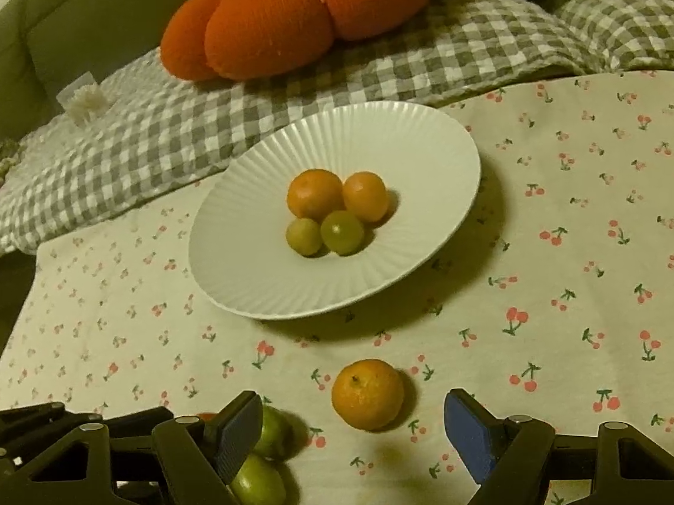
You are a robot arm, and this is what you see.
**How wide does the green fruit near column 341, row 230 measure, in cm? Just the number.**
2.7

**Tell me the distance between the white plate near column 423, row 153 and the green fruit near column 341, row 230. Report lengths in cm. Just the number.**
8.5

